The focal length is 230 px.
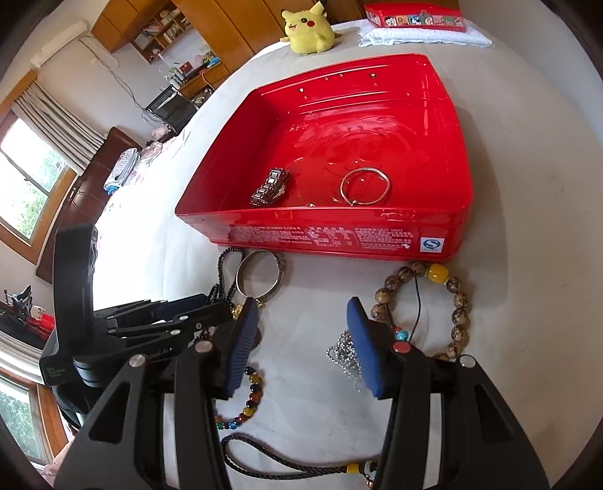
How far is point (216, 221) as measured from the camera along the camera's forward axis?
0.18 metres

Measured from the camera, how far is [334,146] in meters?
0.24

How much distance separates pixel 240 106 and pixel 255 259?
0.21m

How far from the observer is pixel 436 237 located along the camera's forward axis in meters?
0.12

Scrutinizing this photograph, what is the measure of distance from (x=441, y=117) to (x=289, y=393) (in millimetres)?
281

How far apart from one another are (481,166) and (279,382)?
0.26m

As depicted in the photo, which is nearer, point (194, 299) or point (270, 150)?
point (194, 299)

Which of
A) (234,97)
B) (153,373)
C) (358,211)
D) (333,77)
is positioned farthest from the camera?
(234,97)

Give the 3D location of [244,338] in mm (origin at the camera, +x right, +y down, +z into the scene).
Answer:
(-24, 38, 89)

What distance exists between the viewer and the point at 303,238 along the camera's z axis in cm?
16.8

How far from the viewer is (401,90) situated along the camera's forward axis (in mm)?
224

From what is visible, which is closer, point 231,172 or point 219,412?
point 219,412

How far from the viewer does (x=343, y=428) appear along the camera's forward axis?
0.12 m

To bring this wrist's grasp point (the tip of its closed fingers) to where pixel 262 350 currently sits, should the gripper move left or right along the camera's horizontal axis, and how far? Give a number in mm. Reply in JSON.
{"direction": "left", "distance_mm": 34}

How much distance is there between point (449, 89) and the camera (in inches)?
8.53

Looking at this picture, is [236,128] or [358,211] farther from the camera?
[236,128]

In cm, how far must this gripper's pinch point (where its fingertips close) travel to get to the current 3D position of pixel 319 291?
5.1

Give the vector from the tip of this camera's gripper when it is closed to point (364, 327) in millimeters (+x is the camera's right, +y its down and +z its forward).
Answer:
(25, -3, -40)

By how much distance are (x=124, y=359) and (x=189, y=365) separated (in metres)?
0.08

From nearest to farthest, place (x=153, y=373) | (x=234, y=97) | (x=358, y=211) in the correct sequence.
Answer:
1. (x=153, y=373)
2. (x=358, y=211)
3. (x=234, y=97)

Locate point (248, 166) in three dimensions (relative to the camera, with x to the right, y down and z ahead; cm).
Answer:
(-7.3, -10.8, 29.2)

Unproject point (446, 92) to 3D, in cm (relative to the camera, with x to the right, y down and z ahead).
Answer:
(11.4, -12.2, 12.6)

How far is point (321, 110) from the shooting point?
0.29 metres

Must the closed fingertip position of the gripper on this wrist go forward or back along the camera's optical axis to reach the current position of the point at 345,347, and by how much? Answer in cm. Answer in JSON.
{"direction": "forward", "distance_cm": 2.0}

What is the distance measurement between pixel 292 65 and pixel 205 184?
46.6 centimetres

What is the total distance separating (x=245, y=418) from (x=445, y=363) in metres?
0.16

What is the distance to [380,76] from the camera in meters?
0.22
